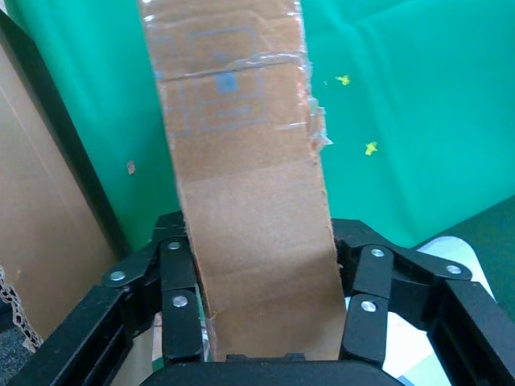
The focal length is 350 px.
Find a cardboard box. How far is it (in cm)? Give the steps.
Position in the image: (250, 200)
Edges: (177, 190), (320, 163)
Size in the image = √((320 − 177)² + (190 − 163)²) = 146 px
Actual size ≈ 4.8 cm
Depth = focal length × actual size / size in the image = 350 × 4.8 / 146 = 11.5 cm
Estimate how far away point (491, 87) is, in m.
0.388
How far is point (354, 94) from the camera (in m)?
0.358
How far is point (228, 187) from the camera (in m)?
0.116
